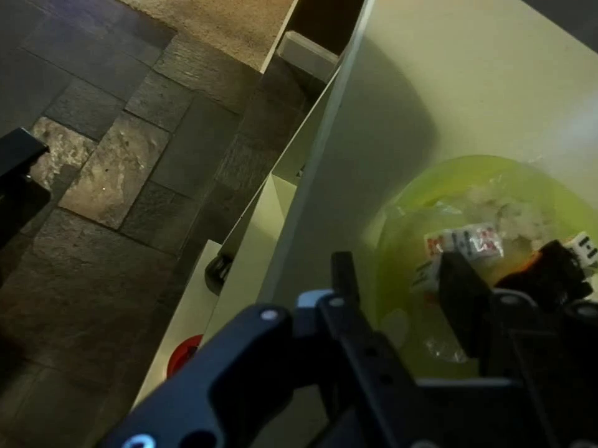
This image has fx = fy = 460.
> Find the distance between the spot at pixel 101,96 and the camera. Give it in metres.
1.29 m.
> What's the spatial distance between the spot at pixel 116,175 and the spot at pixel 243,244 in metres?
0.66 m.
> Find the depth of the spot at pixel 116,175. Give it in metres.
1.10 m.
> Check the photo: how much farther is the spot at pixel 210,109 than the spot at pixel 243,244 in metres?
0.71 m.
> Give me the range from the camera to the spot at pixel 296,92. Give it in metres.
1.23 m.
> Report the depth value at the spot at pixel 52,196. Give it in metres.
1.14 m.
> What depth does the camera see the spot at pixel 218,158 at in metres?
1.21 m.
